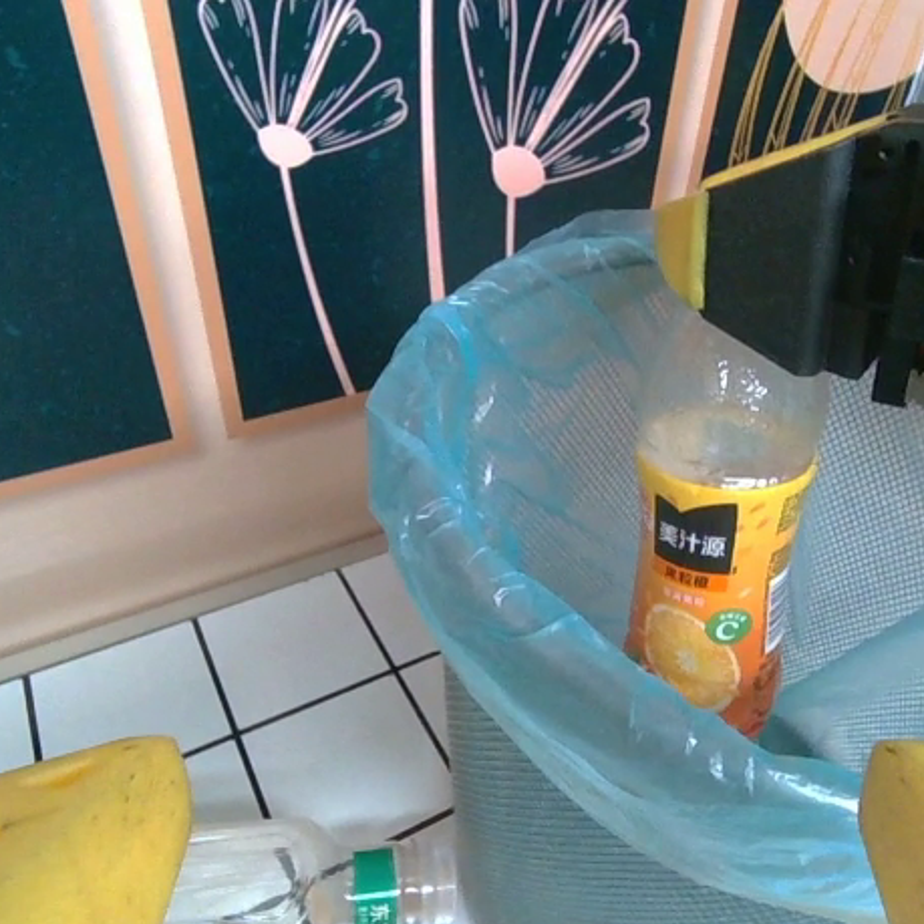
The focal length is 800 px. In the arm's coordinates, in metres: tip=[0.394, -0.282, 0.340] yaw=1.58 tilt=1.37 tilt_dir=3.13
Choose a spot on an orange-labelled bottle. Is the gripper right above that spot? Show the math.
Orange-labelled bottle: at (707, 584)
Spot straight below the gripper: below the picture
Error right in the picture ~ 0.075 m
Error up in the picture ~ 0.147 m
Picture right, in the arm's axes = (cos(yaw), sin(yaw)) = (cos(1.58), sin(1.58)) = (-0.009, 1.000)
Picture up, in the arm's axes = (-sin(yaw), cos(yaw)) = (-1.000, -0.009)
Move = error right * picture right + error up * picture up = 0.075 * (-0.009, 1.000) + 0.147 * (-1.000, -0.009) = (-0.148, 0.074) m
Target = tip + move = (0.394, -0.282) + (-0.148, 0.074) = (0.246, -0.208) m
Distance to move = sqrt((-0.148)**2 + 0.074**2) = 0.165 m
Lined up (within 0.02 m)? 0.165 >= 0.02, so no
